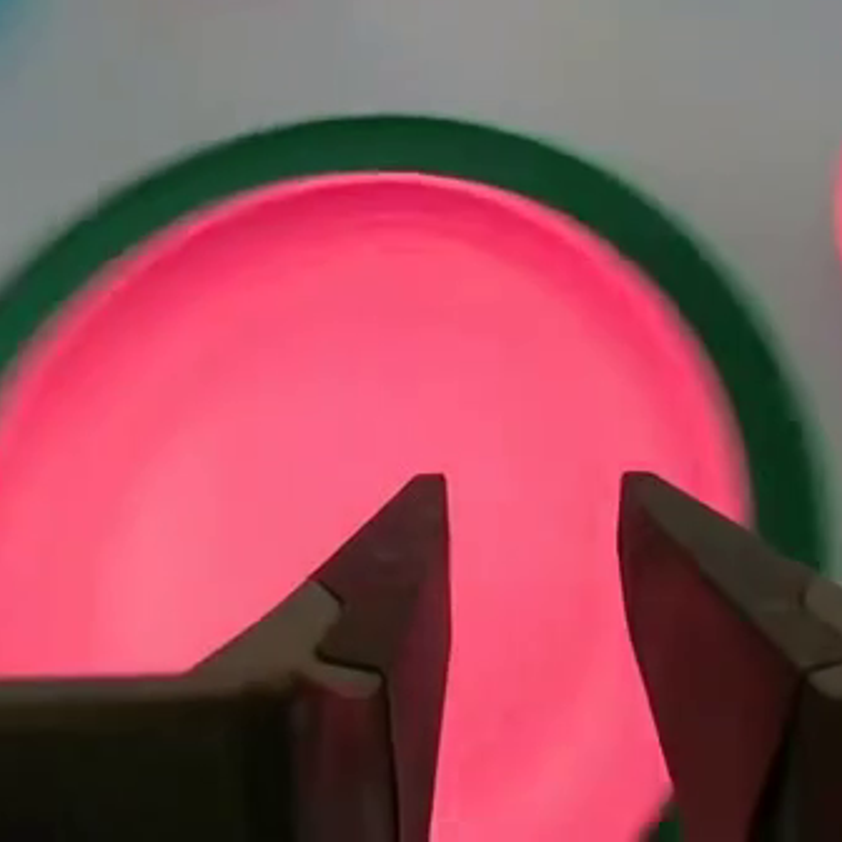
What forward distance along the tool axis separates the fingertips from the hot pink plate at pixel x=372, y=329?
A: 4.6 centimetres
B: 7.5 centimetres
C: 12.2 centimetres
D: 19.9 centimetres
Answer:
C
Relative to the TCP, is the hot pink plate at pixel x=372, y=329 off to the right?
A: No
B: Yes
Answer:
A
